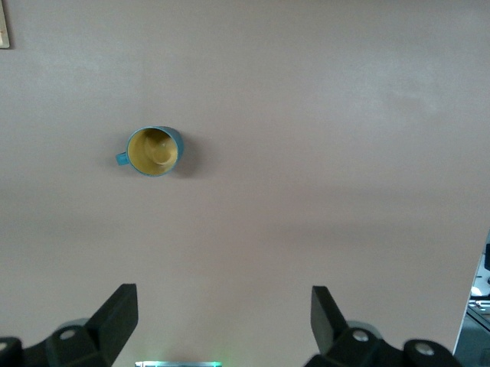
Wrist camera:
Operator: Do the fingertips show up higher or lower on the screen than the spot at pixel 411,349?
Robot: higher
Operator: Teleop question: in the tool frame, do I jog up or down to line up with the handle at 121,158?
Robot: up
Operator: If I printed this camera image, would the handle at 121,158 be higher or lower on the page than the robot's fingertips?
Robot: higher
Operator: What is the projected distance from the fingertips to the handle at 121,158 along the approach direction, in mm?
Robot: 340
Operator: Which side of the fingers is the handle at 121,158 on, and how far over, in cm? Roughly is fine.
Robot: 20 to the left
